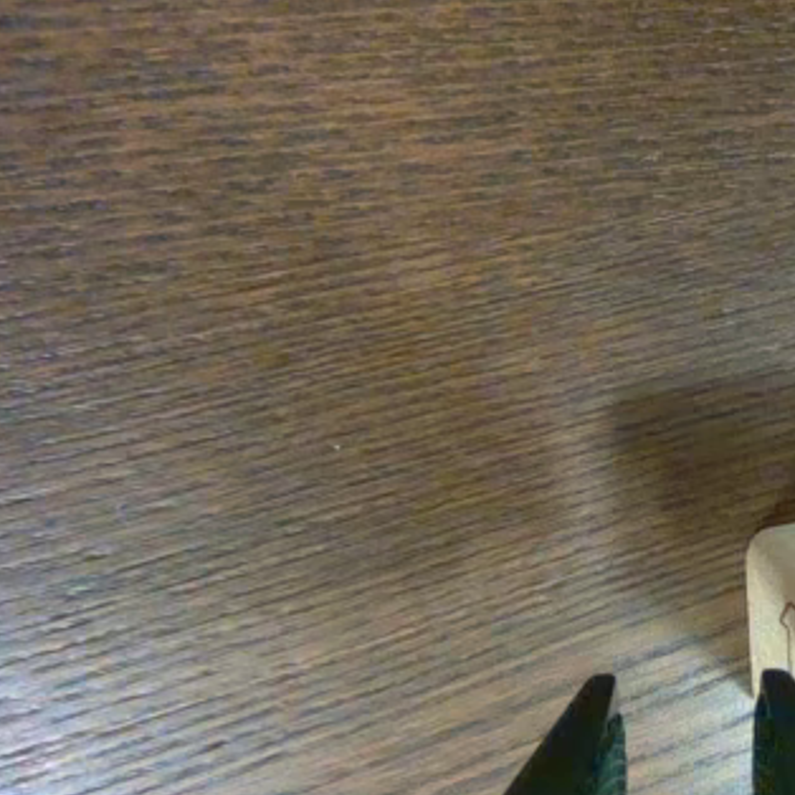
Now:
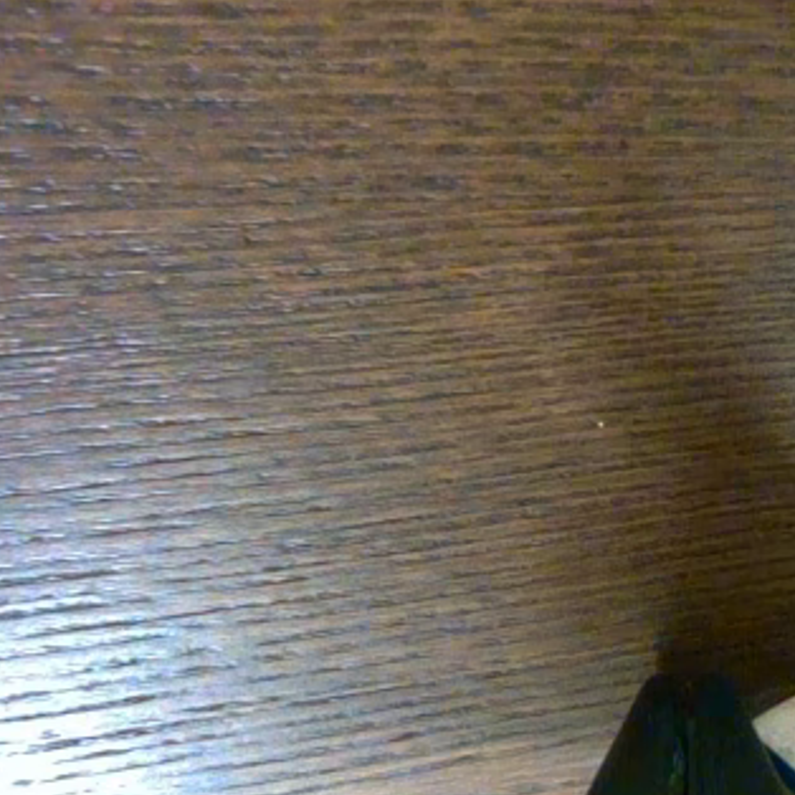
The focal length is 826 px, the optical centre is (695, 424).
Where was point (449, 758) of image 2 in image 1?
[258, 759]
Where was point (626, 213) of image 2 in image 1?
[323, 270]
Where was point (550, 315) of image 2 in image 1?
[273, 362]
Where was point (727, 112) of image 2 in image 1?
[394, 177]
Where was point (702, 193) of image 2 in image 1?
[386, 245]
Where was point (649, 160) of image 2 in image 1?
[334, 224]
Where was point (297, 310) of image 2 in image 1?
[42, 389]
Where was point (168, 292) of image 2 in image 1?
out of view
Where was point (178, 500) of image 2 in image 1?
out of view
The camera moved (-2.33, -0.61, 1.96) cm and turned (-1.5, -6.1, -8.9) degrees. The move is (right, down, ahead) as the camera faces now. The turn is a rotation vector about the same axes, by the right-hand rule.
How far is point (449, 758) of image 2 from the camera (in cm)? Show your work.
Match in image 1: (258, 759)
Lens distortion: small
Corrected for the turn = (258, 759) rotated by (1.5, 6.1, 8.9) degrees = (327, 657)
Parallax in x = 327 − 449 = -122 px
Pixels from centre = 327 − 695 = -368 px
Depth = (focal length × move right − pixels from centre × move ahead) ÷ parallax = (826 × (-2.33) − (-368) × 1.96) ÷ (-122) = (-1924.58 − (-721.28)) ÷ (-122) = -1203.3 ÷ (-122) = 9.9 cm
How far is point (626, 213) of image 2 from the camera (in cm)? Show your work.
Match in image 1: (323, 270)
Lens distortion: small
Corrected for the turn = (323, 270) rotated by (1.5, 6.1, 8.9) degrees = (451, 207)
Parallax in x = 451 − 626 = -175 px
Pixels from centre = 451 − 695 = -244 px
Depth = (focal length × move right − pixels from centre × move ahead) ÷ parallax = (826 × (-2.33) − (-244) × 1.96) ÷ (-175) = (-1924.58 − (-478.24)) ÷ (-175) = -1446.34 ÷ (-175) = 8.3 cm
